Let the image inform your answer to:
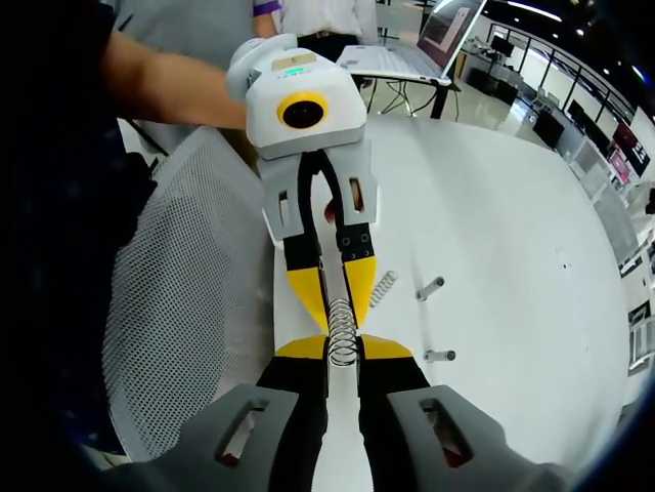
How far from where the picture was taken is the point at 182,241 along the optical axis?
0.582 ft

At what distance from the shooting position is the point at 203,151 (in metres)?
0.20

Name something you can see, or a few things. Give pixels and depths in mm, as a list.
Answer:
- loose spring (383,287): 271 mm

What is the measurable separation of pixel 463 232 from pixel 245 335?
360 mm

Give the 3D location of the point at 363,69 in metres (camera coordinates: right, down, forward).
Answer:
(0.061, -0.380, 0.359)

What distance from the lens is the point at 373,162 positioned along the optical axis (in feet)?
1.30

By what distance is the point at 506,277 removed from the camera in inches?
10.83

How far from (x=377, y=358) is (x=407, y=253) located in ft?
0.77

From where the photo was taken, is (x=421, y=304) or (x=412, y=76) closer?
(x=421, y=304)

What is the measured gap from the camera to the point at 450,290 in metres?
0.27

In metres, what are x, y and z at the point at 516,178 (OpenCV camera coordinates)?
(0.481, -0.172, 0.410)

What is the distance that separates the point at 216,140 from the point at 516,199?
588mm

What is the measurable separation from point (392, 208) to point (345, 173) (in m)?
0.22

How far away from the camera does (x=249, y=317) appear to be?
0.25m

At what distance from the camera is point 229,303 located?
0.744ft

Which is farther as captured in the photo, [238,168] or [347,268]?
[238,168]

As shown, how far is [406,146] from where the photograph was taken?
0.43 meters

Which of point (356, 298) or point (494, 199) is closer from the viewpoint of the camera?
point (356, 298)
